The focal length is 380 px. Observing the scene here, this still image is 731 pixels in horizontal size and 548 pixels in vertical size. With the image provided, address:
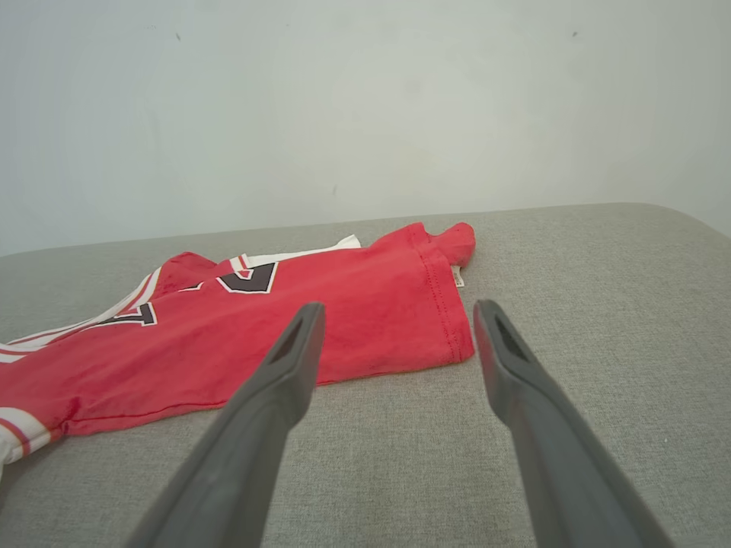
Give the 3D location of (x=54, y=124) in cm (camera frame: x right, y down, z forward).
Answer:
(-51.8, -24.9, 68.6)

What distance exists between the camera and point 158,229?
2.483 feet

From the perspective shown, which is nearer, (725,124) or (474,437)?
(474,437)

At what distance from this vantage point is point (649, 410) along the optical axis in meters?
0.195

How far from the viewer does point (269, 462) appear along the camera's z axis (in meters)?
0.072

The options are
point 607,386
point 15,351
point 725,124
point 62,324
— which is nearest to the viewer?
point 607,386

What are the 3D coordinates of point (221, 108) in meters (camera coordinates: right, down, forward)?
(-0.226, -0.263, 0.639)

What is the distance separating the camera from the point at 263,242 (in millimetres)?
470

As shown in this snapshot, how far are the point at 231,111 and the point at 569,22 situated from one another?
0.526 meters

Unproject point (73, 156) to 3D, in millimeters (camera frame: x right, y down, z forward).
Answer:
(-504, -203, 710)

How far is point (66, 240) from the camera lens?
79.1 centimetres

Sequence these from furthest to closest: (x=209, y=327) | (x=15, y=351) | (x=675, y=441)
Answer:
(x=15, y=351) → (x=209, y=327) → (x=675, y=441)

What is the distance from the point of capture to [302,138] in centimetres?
64.3

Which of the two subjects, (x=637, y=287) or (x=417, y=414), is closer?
(x=417, y=414)

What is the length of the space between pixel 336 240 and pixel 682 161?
1.973 ft

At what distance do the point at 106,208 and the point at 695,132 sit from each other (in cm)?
103.9

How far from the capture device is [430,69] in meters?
0.571

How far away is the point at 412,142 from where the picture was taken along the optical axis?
0.622m

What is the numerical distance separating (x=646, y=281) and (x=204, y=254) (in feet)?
1.504

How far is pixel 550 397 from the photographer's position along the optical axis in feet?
0.231

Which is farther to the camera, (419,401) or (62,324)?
(62,324)

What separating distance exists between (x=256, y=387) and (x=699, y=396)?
260mm

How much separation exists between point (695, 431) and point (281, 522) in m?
0.234
